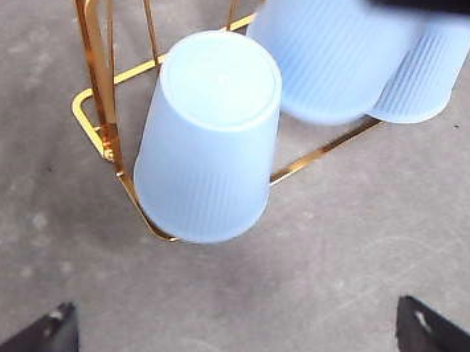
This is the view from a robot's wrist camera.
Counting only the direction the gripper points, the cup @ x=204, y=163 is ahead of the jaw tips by 127 mm.
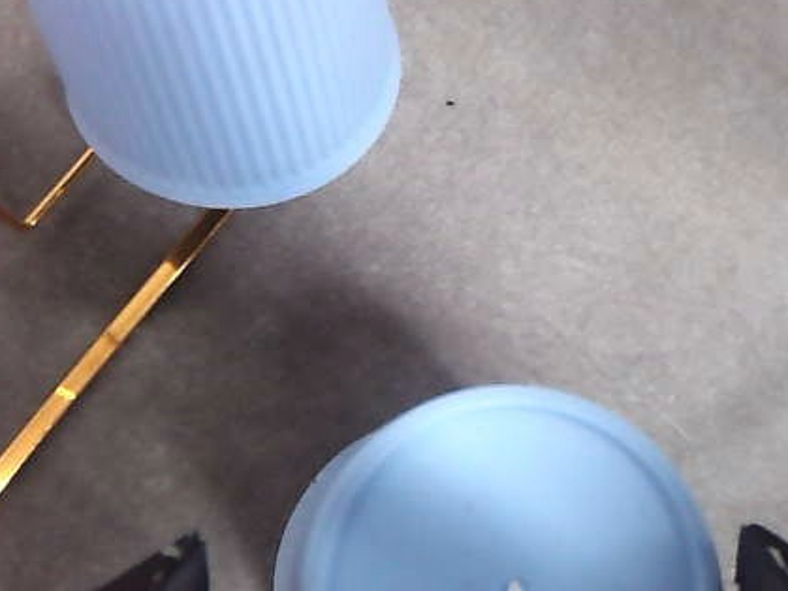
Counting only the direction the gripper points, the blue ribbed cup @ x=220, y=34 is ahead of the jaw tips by 73 mm.
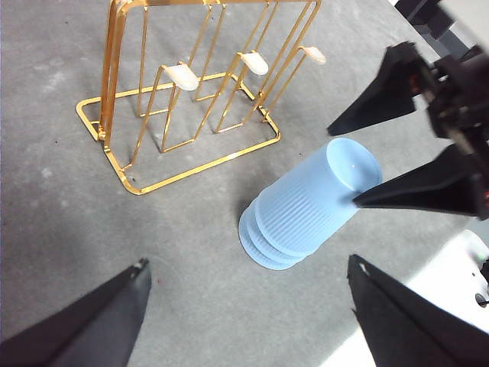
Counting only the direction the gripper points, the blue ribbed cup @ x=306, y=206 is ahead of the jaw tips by 166 mm.
